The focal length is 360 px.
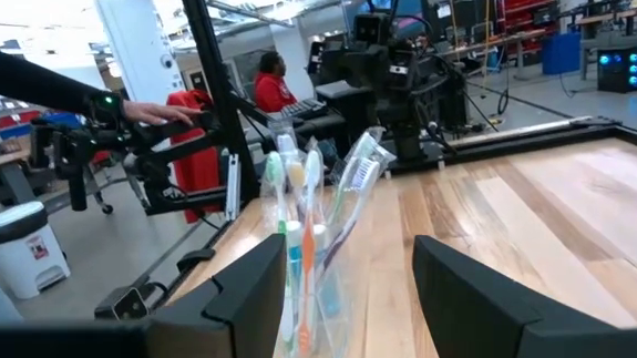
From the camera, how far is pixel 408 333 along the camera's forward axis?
0.328 m

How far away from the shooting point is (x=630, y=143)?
0.623m

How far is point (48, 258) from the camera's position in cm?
269.1

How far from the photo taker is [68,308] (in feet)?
7.568

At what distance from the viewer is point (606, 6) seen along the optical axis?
4.900 meters

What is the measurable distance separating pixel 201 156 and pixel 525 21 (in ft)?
18.415

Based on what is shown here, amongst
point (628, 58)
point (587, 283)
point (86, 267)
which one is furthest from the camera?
point (628, 58)

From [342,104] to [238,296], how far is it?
3.873 feet

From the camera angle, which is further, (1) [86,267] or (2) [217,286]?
(1) [86,267]

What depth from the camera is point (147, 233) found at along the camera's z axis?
329.0 centimetres

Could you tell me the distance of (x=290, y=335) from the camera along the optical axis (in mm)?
333

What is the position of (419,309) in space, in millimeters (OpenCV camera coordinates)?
(100, 130, 355)

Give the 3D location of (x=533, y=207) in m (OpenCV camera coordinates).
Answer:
(0.295, 0.040, 0.492)

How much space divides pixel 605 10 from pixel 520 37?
39.21 inches

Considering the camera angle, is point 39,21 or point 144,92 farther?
point 39,21

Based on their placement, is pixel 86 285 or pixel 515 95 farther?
pixel 515 95

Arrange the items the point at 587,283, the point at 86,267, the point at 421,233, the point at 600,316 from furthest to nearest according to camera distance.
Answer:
the point at 86,267 → the point at 421,233 → the point at 587,283 → the point at 600,316

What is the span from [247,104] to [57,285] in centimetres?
281.9

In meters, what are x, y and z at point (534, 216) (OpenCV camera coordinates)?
(0.283, 0.049, 0.470)

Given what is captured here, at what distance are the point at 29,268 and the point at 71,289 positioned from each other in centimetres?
36.2

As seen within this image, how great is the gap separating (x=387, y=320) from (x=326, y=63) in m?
0.395

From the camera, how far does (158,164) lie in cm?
85.4

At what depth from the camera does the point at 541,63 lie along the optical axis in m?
5.742
